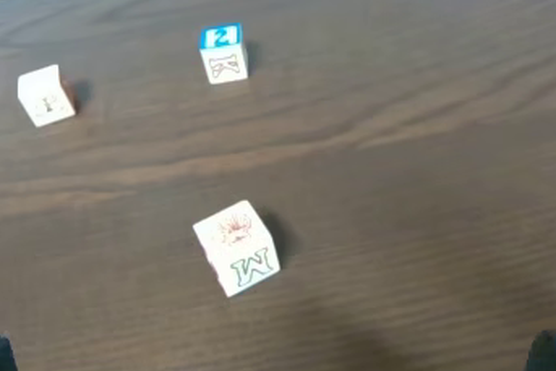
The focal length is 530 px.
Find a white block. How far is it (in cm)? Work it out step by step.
Location: (44, 96)
Edges: (35, 70), (53, 122)
Apparent size = sqrt((53 - 35)**2 + (122 - 70)**2) = 55 px
Real size ~ 3.9 cm
Distance = focal length * real size / apparent size = 530 * 3.9 / 55 = 37.6 cm
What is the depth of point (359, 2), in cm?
43.5
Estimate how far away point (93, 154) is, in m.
0.357
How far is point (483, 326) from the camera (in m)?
0.231
